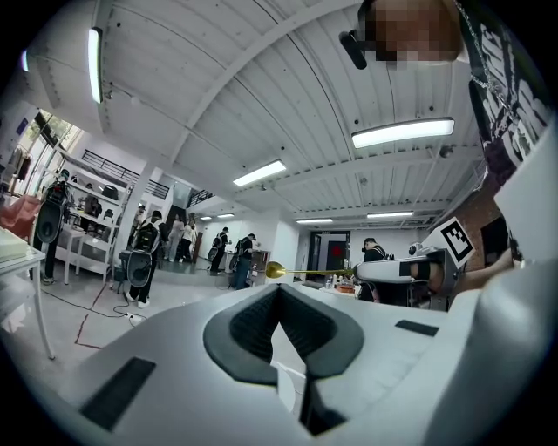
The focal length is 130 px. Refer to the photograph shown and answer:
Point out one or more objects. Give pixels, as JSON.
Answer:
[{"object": "spoon", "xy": [275, 271]}]

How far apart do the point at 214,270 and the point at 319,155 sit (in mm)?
4568

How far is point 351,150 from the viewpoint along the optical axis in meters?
1.769

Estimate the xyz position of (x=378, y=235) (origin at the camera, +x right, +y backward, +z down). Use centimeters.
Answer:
(402.2, -439.4, 56.7)

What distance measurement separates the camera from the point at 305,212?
467.0 cm

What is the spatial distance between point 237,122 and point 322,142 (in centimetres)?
131.3

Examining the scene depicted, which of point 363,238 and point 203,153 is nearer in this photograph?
point 203,153

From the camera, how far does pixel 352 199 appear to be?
323.4cm

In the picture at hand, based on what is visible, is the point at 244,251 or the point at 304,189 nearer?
the point at 304,189

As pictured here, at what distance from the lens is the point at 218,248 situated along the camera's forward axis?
4110 mm

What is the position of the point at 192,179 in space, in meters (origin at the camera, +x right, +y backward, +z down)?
(-2.263, -3.083, -1.138)

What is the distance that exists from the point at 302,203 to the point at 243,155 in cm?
237.0

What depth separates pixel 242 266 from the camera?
364.1 centimetres

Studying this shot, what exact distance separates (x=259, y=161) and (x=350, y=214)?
3.039 meters

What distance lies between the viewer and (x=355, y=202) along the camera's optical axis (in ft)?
10.951

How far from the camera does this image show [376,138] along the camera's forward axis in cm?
110.9

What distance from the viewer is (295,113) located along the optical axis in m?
1.414

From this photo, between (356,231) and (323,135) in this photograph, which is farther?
(356,231)
